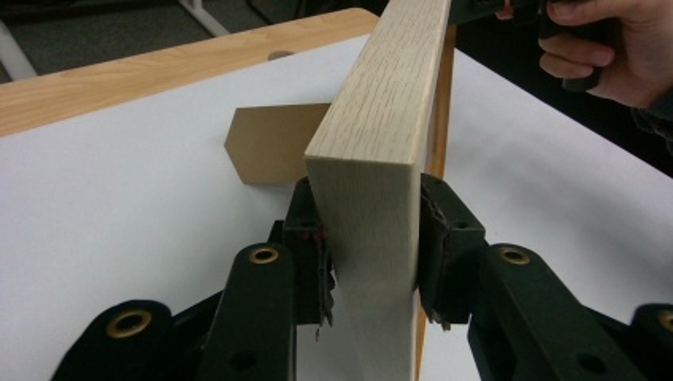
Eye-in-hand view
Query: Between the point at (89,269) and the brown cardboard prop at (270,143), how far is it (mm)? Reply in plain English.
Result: As the crow flies, the brown cardboard prop at (270,143) to the point at (89,269) is 146 mm.
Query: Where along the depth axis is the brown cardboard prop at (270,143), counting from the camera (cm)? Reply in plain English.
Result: The z-distance from the camera to the brown cardboard prop at (270,143) is 26.8 cm.
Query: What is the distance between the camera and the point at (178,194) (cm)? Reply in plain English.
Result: Along the camera's viewing axis, the point at (178,194) is 26.8 cm out.
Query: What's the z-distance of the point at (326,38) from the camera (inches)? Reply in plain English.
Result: The point at (326,38) has a depth from the camera of 20.5 in.
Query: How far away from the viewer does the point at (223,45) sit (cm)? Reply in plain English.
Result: Relative to the camera, the point at (223,45) sits at a depth of 44.8 cm.
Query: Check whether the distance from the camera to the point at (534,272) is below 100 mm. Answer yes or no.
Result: Yes
